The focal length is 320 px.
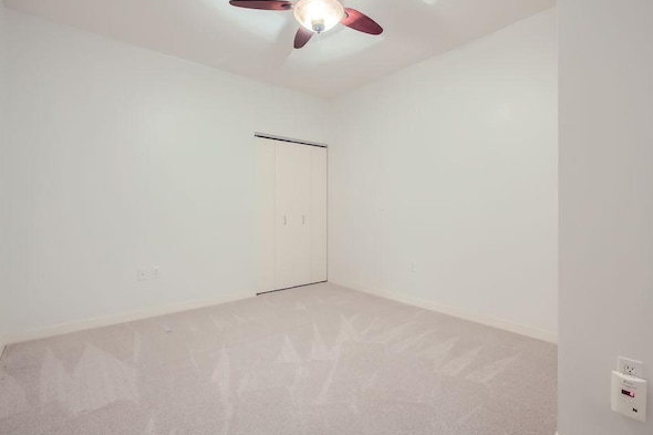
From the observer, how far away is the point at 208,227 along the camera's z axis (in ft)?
11.7

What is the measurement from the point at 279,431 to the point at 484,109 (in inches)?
120

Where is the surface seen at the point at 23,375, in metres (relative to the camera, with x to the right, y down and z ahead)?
(-1.94, 1.01, 1.99)

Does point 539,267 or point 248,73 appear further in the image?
point 248,73

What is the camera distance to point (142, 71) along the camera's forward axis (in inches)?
122

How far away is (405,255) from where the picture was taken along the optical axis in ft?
12.1

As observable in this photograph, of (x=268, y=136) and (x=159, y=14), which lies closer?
(x=159, y=14)

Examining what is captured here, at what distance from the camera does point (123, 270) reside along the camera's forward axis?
9.85 ft

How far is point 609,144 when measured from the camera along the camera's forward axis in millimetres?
1205

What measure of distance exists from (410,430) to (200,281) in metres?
2.68

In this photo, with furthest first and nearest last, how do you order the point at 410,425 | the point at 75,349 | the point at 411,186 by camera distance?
the point at 411,186 → the point at 75,349 → the point at 410,425

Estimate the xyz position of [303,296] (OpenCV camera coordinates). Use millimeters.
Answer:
(-284, 972, 3929)

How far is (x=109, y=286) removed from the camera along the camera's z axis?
2.92 metres

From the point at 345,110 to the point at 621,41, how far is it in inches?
136

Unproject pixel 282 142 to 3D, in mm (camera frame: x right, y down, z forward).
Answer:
(-591, -1014, 4239)

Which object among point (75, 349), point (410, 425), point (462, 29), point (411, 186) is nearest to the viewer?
point (410, 425)

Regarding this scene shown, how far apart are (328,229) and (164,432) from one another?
11.3 ft

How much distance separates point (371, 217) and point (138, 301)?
2750mm

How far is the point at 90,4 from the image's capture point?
2.42 m

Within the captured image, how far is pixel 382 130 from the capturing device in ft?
12.9

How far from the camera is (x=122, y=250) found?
9.83 ft

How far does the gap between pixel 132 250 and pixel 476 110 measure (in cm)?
360

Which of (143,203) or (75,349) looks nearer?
(75,349)
